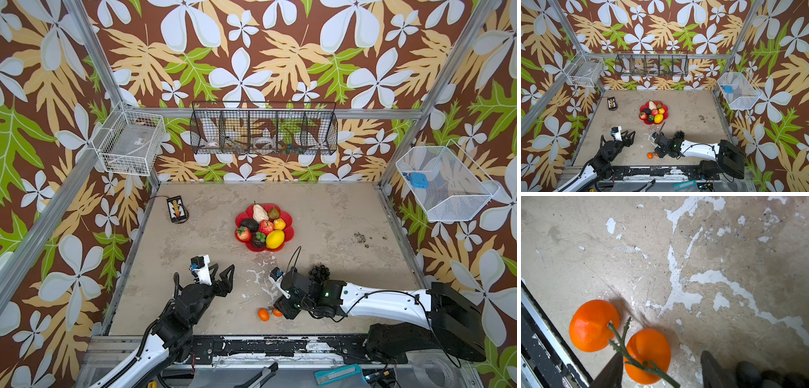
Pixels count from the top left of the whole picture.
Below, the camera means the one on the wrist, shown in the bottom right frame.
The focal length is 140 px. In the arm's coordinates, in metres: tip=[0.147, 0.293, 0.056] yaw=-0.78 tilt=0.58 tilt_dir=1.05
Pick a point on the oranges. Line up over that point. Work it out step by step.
Oranges: pixel (648, 356)
Going straight down, the gripper lands at: (664, 346)
Error right in the picture: about -0.013 m
Error up in the picture: about -0.006 m
Picture right, in the arm's axes = (cos(yaw), sin(yaw)) = (cos(-0.78), sin(-0.78)) = (0.711, -0.703)
Picture up, in the arm's axes = (-sin(yaw), cos(yaw)) = (0.703, 0.711)
Move = error right * picture right + error up * picture up = -0.013 * (0.711, -0.703) + (-0.006) * (0.703, 0.711) = (-0.013, 0.005) m
Target = tip + move = (0.147, 0.293) + (-0.013, 0.005) = (0.134, 0.298) m
Length of the move = sqrt((-0.013)^2 + 0.005^2) = 0.014 m
Already lined up (within 0.02 m)? 0.014 < 0.02, so yes
